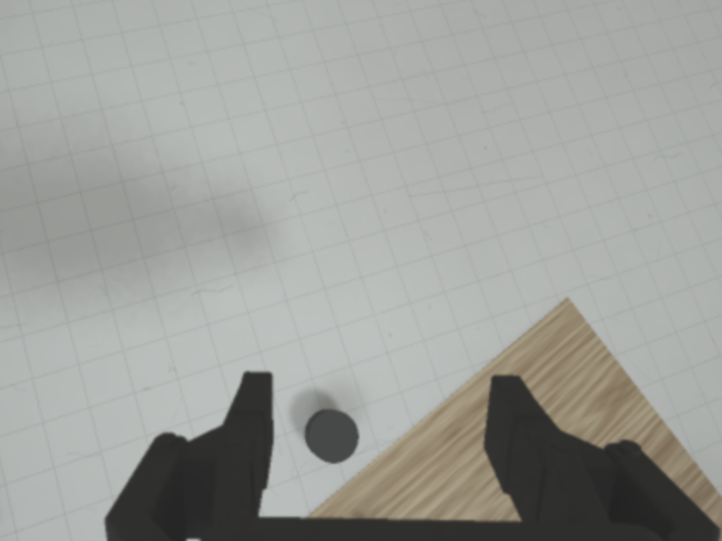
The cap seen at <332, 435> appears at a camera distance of 10 inches.
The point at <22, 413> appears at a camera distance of 10 inches.
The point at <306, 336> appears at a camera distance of 11 inches.
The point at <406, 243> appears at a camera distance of 12 inches.
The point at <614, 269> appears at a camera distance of 13 inches.
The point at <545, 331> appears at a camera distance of 13 inches.
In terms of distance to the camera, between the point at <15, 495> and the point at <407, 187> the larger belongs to the point at <407, 187>.
